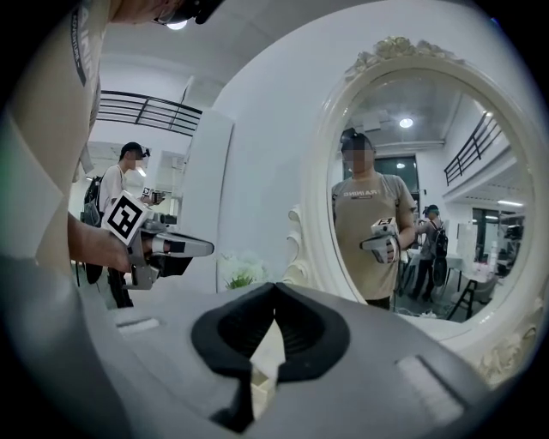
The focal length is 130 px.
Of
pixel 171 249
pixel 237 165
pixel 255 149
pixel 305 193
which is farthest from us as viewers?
pixel 237 165

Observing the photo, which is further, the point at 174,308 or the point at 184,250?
the point at 174,308

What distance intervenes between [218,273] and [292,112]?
3.406ft

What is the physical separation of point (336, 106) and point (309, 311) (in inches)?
14.86

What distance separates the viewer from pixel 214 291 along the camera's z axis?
0.86 m

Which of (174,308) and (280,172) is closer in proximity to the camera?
(280,172)

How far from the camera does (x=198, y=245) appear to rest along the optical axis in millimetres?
207

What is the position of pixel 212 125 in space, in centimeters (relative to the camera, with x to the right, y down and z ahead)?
(-45.5, -68.0, 77.1)

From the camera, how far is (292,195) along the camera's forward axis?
1.270ft

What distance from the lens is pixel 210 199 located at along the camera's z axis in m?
0.82

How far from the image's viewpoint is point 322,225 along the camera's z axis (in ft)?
0.84

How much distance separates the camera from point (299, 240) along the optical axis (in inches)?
11.51

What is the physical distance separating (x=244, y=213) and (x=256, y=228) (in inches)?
4.84

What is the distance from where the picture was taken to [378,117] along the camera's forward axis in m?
0.20

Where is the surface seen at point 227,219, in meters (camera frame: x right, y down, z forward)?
(-0.283, 0.002, 0.753)

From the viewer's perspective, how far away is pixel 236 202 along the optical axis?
0.68 meters

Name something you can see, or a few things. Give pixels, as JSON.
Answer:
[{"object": "beige shirt", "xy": [364, 224]}]

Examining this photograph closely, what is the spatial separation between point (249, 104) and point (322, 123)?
2.644ft
